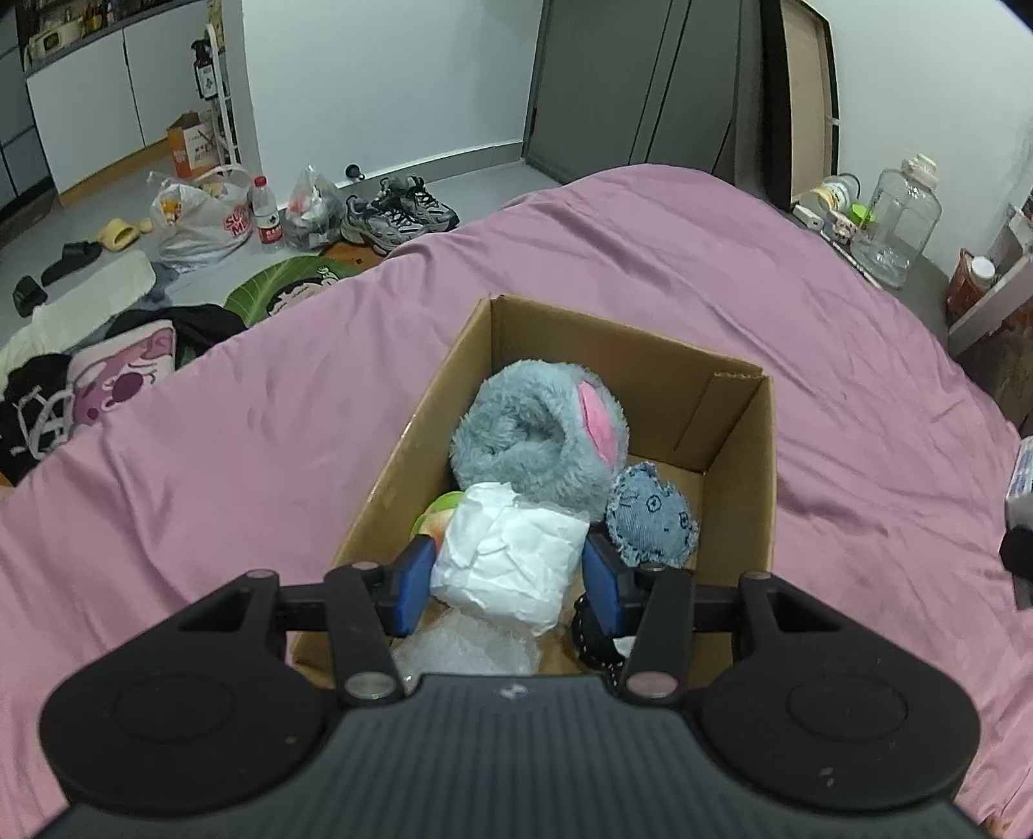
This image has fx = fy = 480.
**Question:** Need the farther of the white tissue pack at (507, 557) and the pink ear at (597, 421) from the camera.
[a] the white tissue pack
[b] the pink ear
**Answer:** b

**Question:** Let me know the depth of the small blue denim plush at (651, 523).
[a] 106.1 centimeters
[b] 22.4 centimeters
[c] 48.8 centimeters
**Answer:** b

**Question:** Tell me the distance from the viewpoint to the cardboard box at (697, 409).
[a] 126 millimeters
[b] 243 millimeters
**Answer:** b

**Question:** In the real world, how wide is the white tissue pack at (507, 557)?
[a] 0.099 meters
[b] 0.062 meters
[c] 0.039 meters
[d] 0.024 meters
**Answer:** c

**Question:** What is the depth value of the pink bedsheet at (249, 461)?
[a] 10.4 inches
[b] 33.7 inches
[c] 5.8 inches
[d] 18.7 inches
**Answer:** a

